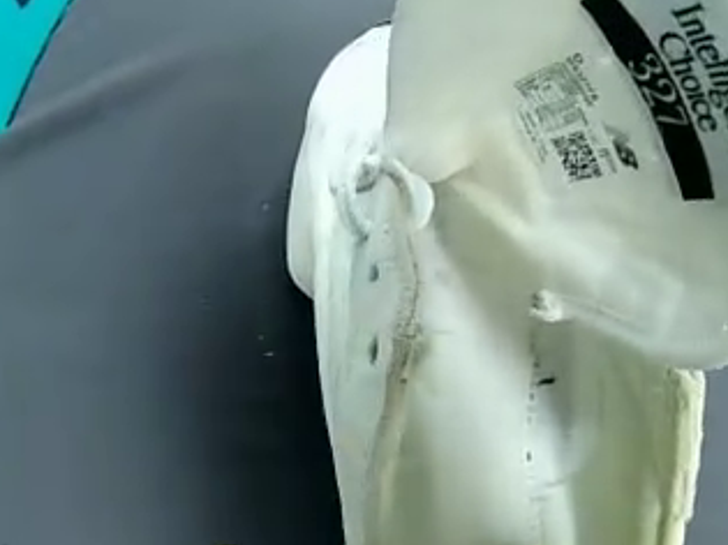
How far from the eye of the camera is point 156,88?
0.798 feet

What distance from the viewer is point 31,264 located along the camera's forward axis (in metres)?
0.195

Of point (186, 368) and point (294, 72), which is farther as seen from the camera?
point (294, 72)

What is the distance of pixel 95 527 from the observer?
0.149 m

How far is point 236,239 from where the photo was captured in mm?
203

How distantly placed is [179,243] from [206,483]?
10.1 centimetres

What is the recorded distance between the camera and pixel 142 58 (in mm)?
255

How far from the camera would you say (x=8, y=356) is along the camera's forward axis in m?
0.176

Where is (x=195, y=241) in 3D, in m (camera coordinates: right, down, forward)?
(-0.072, -0.015, 0.202)

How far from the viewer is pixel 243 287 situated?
0.636ft

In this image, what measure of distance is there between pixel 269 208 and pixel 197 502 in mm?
124

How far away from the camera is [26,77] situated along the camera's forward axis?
25.0cm

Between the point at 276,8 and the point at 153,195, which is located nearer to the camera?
the point at 153,195

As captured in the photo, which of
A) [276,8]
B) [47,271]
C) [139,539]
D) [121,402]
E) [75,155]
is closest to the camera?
[139,539]

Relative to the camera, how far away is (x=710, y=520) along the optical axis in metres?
0.159

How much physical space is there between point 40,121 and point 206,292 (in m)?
0.169

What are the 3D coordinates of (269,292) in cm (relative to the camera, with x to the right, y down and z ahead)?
(-3.8, 0.7, 19.3)

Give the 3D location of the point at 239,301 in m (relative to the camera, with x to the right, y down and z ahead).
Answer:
(-0.050, 0.010, 0.191)

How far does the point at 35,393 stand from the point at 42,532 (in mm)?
58

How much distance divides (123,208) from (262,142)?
0.072 meters

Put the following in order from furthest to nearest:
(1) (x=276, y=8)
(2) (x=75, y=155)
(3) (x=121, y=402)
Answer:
(1) (x=276, y=8) > (2) (x=75, y=155) > (3) (x=121, y=402)

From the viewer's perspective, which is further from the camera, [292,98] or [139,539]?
[292,98]

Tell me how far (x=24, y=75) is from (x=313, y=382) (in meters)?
0.282
